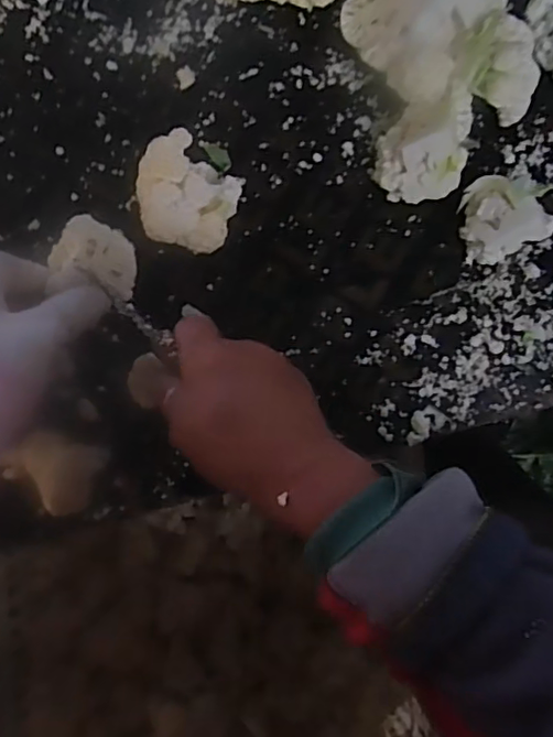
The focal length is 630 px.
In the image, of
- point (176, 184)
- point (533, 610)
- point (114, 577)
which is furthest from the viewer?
point (114, 577)

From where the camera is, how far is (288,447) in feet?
0.99

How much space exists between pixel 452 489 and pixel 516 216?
19.6 centimetres

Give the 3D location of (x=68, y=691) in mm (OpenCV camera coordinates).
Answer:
(-178, 277, 533)

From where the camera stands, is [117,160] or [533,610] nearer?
[533,610]

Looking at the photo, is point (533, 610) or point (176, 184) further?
point (176, 184)

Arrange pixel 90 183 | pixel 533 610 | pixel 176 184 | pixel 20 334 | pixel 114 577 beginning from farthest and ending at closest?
pixel 114 577 > pixel 90 183 > pixel 176 184 > pixel 20 334 > pixel 533 610

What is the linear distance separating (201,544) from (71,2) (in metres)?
0.43

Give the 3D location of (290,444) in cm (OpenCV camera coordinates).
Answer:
(0.7, 3.7, 30.4)

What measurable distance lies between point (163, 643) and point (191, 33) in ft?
1.55

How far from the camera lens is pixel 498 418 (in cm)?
43.6

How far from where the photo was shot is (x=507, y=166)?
0.44 metres

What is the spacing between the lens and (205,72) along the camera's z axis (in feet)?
1.42

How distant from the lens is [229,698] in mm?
525

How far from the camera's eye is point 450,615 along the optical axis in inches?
10.76

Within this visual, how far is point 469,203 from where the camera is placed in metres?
0.41

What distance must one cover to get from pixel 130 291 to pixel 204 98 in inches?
5.84

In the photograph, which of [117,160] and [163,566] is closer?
[117,160]

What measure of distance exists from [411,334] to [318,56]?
0.674 feet

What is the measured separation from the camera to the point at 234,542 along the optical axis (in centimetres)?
56.7

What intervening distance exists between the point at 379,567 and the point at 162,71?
35.2 centimetres

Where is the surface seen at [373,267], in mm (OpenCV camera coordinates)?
(67, -69, 429)

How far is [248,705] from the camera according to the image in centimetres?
53.0
